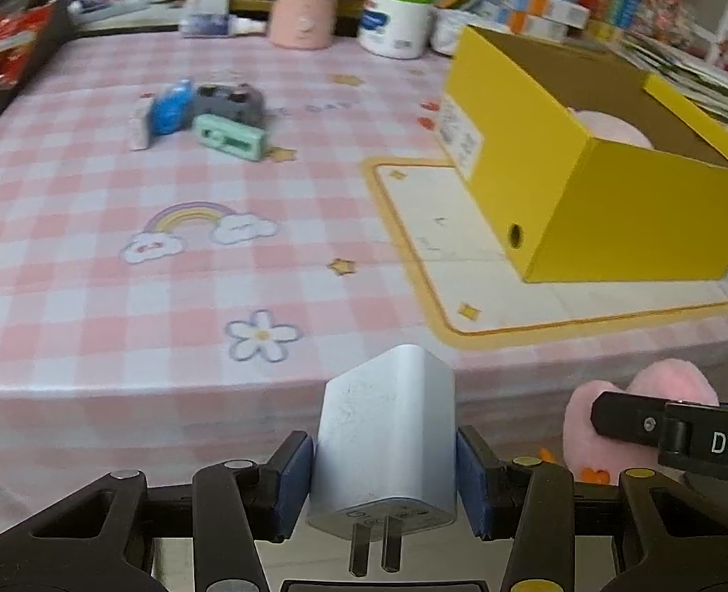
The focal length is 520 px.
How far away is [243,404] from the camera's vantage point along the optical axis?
0.271 m

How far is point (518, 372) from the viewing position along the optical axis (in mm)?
310

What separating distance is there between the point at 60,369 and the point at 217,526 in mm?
223

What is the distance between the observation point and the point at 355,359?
0.289 m

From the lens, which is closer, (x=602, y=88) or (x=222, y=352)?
(x=222, y=352)

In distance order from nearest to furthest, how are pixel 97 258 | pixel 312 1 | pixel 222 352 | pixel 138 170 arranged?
pixel 222 352
pixel 97 258
pixel 138 170
pixel 312 1

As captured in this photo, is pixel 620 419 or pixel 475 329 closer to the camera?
pixel 620 419

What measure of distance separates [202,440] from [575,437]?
19.9cm

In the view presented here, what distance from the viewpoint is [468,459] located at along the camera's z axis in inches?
4.70

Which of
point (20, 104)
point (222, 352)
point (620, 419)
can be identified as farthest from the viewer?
point (20, 104)

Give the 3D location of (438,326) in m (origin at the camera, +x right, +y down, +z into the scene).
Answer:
(0.045, 0.019, 0.317)

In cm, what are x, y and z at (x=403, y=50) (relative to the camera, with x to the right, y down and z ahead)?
(5.1, -33.8, 65.9)

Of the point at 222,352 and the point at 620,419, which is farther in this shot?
the point at 222,352

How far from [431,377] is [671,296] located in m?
0.345

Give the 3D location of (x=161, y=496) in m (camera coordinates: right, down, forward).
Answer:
(-0.039, 0.038, 0.090)

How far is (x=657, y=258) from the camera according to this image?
14.71 inches

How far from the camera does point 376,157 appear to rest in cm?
45.5

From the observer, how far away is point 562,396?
13.26 inches

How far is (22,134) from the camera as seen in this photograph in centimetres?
41.1

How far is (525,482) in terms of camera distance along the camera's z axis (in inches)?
3.87

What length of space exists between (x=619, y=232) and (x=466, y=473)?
28.9 centimetres

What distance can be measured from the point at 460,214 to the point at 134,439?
292mm

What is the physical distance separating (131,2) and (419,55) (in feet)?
1.654
